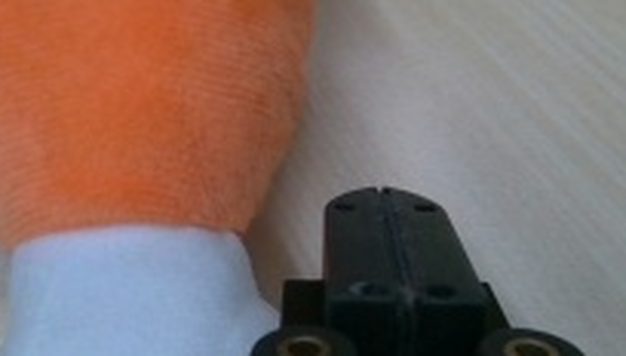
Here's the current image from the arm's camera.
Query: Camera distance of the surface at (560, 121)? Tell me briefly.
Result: 14.5 centimetres, roughly.
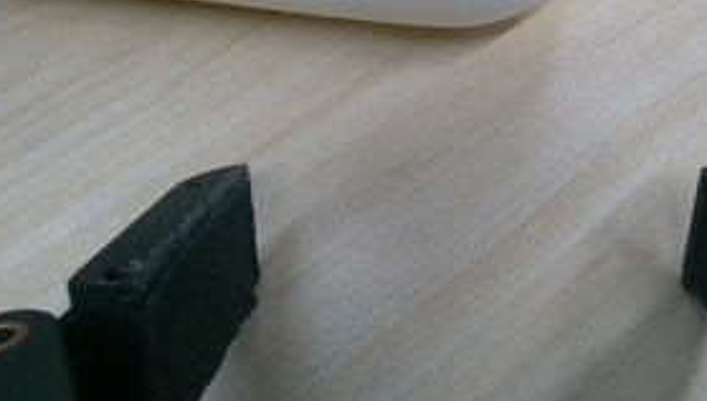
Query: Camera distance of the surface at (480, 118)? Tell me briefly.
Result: 12.7 centimetres, roughly.
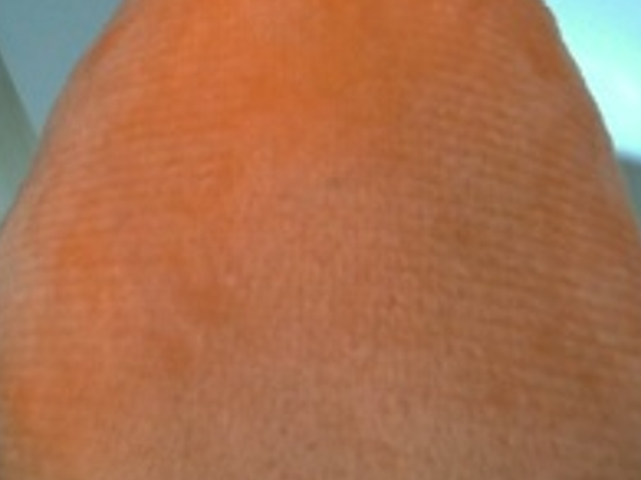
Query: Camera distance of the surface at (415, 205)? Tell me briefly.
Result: 6.4 centimetres, roughly.
